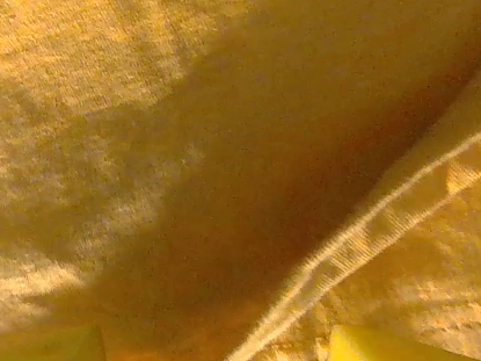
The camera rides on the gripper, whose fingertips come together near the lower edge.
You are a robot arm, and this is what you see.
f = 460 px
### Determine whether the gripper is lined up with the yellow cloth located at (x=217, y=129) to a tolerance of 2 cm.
no

